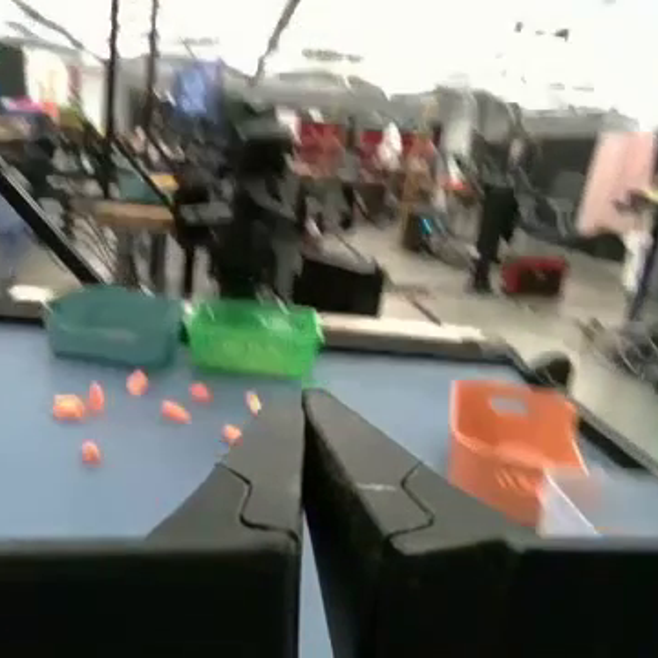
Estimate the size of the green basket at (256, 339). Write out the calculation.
True span ~ 14.4 cm
Edge pixels: (189, 331), (320, 344)
Span in the image = sqrt((320 - 189)**2 + (344 - 331)**2) = 132 px
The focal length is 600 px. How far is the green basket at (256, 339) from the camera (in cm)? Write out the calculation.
Depth = focal length * true span / span in the image = 600 * 14.4 / 132 = 65.5 cm
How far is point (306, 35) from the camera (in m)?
4.842
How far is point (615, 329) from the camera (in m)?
3.914
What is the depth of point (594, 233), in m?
4.628
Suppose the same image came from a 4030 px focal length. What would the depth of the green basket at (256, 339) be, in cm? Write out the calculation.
Depth = focal length * true span / span in the image = 4030 * 14.4 / 132 = 439.6 cm
